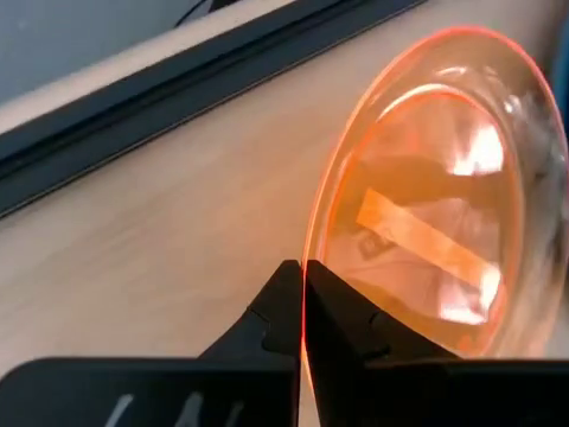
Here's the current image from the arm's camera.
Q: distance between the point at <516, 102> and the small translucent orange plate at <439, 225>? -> It comes to 6.9 centimetres.
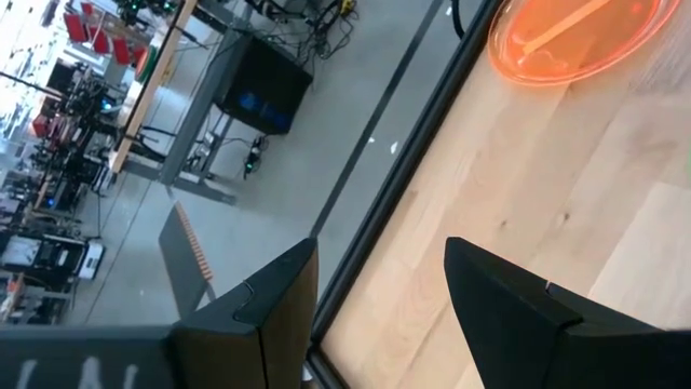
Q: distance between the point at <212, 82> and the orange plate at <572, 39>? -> It comes to 231.7 centimetres.
